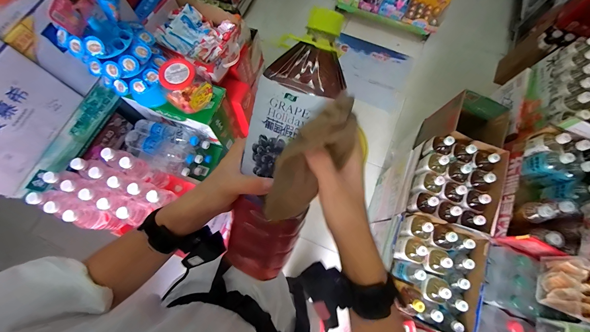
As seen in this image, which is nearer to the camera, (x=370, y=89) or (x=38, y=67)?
(x=38, y=67)

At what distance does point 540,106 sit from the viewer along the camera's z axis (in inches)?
36.47

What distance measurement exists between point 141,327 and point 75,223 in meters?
0.666

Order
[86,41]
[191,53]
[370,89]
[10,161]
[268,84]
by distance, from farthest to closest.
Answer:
[370,89] > [191,53] > [10,161] > [86,41] > [268,84]

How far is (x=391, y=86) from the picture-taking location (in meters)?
1.747

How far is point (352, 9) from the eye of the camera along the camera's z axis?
1.776 metres

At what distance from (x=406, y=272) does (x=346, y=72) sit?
1346mm

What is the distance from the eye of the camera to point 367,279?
249 millimetres

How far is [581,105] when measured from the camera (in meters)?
0.834

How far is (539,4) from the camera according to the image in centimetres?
168.8

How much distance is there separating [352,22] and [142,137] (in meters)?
1.687

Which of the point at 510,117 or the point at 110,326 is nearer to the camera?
the point at 110,326

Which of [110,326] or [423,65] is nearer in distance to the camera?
[110,326]

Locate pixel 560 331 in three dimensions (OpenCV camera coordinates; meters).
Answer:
(0.663, 0.412, 0.619)

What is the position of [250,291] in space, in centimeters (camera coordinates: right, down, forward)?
(-7.8, 22.2, 43.8)

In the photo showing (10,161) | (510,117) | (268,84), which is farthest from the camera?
(510,117)

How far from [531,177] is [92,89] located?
1.546 m

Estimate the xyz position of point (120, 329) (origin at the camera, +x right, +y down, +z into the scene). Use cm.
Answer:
(-18.0, 16.9, 25.6)

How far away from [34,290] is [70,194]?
62.1cm

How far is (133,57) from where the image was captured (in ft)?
2.199

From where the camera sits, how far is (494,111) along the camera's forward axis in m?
1.034

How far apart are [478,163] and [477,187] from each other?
0.093 metres

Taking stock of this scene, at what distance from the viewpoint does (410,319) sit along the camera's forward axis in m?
0.837
